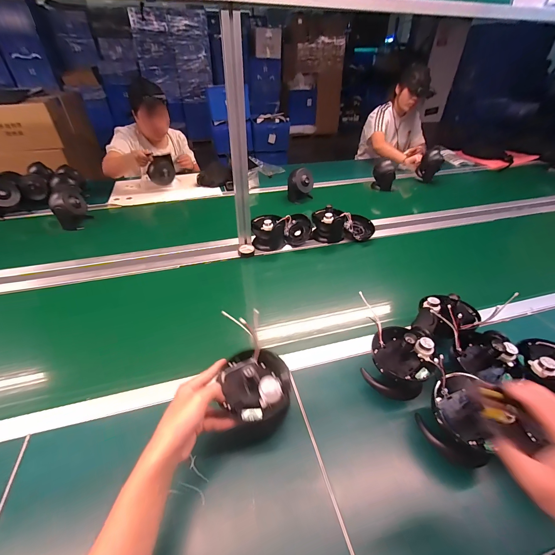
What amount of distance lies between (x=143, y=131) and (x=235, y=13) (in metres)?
1.018

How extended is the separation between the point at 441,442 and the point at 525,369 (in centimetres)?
19.7

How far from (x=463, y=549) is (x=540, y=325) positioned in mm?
546

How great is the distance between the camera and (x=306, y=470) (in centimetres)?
43.7

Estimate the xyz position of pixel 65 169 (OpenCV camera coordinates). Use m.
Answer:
(-0.914, -0.465, 1.201)

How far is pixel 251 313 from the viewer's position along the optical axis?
3.507ft

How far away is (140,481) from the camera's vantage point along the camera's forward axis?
315 millimetres

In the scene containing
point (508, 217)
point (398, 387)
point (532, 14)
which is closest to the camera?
point (398, 387)

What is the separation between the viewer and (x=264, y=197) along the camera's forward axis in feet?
4.573

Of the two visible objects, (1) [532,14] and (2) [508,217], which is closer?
(1) [532,14]

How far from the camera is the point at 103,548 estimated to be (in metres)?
0.282

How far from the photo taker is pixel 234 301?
1.017m

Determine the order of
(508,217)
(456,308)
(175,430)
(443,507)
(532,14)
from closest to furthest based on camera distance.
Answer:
(175,430)
(443,507)
(456,308)
(532,14)
(508,217)

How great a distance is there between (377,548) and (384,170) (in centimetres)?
128.7

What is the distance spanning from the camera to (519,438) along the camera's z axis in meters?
0.269

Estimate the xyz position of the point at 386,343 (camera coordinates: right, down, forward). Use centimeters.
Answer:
(21.4, 12.9, 54.7)

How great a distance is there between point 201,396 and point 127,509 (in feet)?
0.437

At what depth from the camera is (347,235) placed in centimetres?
98.3

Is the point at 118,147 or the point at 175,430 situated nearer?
the point at 175,430

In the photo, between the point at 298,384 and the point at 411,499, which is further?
the point at 298,384

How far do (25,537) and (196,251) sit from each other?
0.706 meters

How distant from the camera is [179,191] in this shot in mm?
1294

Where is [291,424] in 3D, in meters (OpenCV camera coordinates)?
(0.025, 0.256, 0.484)
